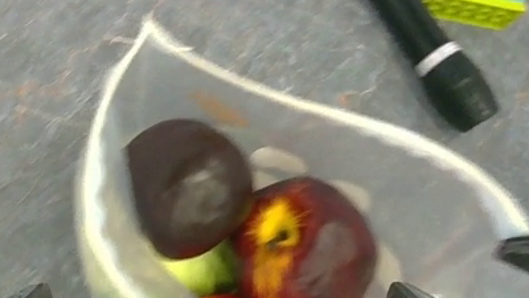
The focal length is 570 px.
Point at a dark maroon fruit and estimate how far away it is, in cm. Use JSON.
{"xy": [188, 166], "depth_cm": 25.5}
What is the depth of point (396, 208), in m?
0.258
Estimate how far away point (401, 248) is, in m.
0.273
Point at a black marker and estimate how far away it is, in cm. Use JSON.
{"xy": [454, 82], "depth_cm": 46.9}
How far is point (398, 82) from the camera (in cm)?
49.9
